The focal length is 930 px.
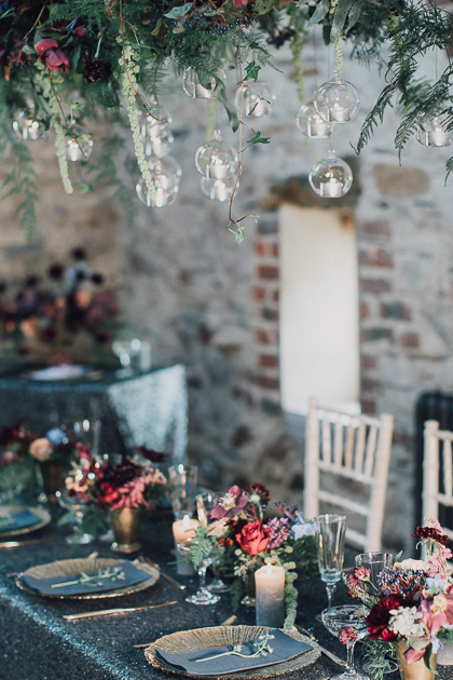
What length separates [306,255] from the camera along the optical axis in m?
4.08

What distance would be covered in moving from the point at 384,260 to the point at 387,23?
184 cm

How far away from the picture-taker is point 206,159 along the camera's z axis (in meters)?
1.86

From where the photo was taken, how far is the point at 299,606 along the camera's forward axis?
185cm

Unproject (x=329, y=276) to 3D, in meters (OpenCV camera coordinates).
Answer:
(0.45, -0.28, 4.08)

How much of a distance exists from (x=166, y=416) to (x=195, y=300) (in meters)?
0.67

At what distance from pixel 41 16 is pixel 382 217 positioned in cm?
195

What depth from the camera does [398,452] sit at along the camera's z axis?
3479mm

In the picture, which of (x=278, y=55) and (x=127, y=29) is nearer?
(x=127, y=29)

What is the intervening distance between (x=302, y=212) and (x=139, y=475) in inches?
83.3

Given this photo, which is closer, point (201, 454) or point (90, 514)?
point (90, 514)

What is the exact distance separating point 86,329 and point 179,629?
9.10 ft

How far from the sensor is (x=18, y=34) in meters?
1.82

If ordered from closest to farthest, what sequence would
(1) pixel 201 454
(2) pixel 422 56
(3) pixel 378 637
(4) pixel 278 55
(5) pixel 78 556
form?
1. (3) pixel 378 637
2. (2) pixel 422 56
3. (5) pixel 78 556
4. (4) pixel 278 55
5. (1) pixel 201 454

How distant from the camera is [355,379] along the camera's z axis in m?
4.10

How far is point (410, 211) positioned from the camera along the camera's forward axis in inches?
133

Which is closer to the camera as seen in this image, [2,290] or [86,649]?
[86,649]

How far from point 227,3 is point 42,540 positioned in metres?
1.38

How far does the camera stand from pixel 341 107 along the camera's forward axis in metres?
1.63

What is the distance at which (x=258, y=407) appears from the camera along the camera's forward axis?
4.21 meters

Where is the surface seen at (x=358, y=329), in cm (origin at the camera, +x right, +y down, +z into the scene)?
(54, -4, 381)

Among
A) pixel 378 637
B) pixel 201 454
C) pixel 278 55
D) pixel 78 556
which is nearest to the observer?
pixel 378 637

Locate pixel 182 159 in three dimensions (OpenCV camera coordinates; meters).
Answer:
(-0.21, -0.87, 4.46)
